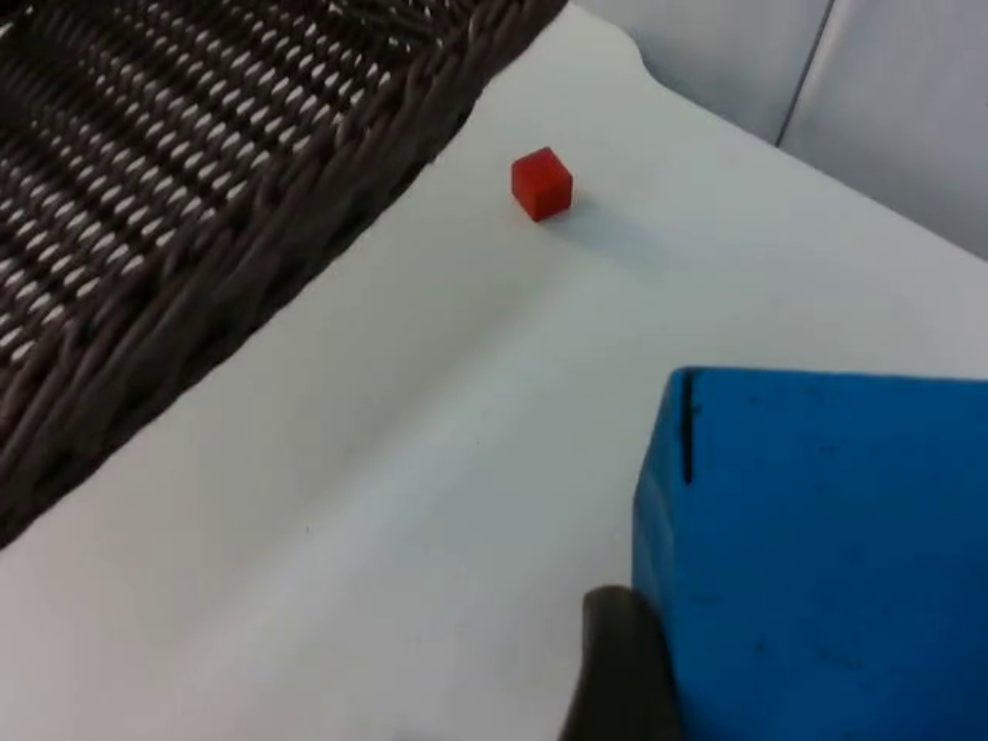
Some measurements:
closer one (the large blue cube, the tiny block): the large blue cube
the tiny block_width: 40 millimeters
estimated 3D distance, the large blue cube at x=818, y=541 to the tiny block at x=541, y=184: 504 millimeters
